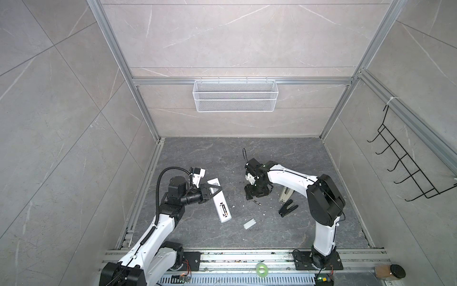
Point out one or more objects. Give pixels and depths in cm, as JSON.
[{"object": "white battery cover", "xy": [248, 224], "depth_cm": 84.9}, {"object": "green tape roll", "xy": [261, 264], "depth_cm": 74.5}, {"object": "white wire mesh basket", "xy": [218, 91], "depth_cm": 93.5}, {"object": "amber jar black lid", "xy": [388, 272], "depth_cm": 66.7}, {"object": "black wire hook rack", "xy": [415, 175], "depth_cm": 64.8}]
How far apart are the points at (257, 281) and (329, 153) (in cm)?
92.0
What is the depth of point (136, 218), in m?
0.881
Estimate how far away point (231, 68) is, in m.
0.891
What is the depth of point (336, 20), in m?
0.749
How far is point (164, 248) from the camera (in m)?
0.639
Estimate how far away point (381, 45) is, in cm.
78.8
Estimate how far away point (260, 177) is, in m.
0.689
